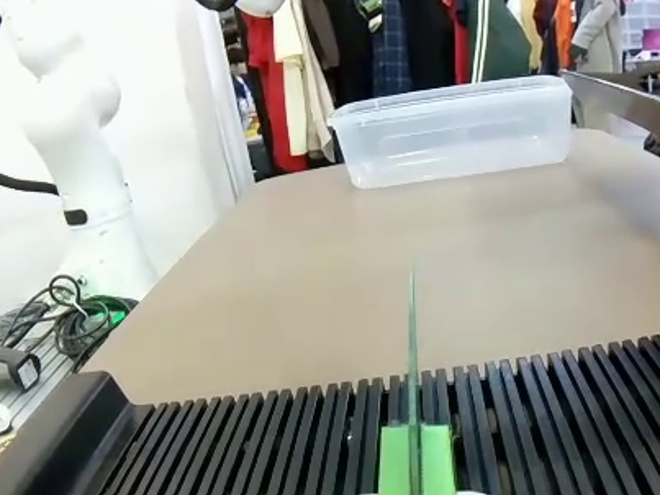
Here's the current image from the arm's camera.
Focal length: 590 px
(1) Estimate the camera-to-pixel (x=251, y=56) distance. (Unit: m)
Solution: 2.10 m
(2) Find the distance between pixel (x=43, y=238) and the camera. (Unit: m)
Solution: 2.18 m
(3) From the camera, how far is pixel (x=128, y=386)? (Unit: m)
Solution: 0.38 m
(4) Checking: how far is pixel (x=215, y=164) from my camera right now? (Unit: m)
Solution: 2.12 m
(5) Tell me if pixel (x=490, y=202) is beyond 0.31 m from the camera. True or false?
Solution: true
